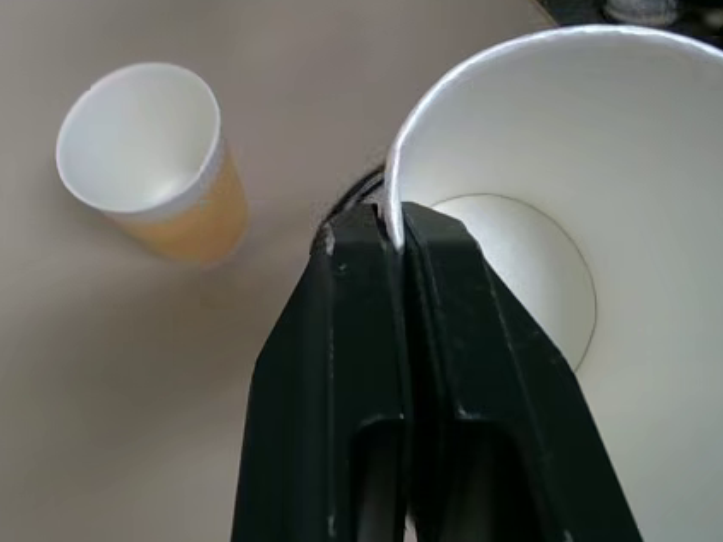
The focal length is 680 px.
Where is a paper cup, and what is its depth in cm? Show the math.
Pixel: (141, 151)
Edge pixels: (81, 98), (247, 213)
Size in the image = sqrt((247 - 81)^2 + (213 - 98)^2) = 202 px
Actual size: about 9.4 cm
Distance from the camera = focal length * actual size / size in the image = 680 * 9.4 / 202 = 31.6 cm
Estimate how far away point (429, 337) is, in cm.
6.6
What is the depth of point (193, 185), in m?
0.264
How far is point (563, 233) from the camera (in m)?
0.152
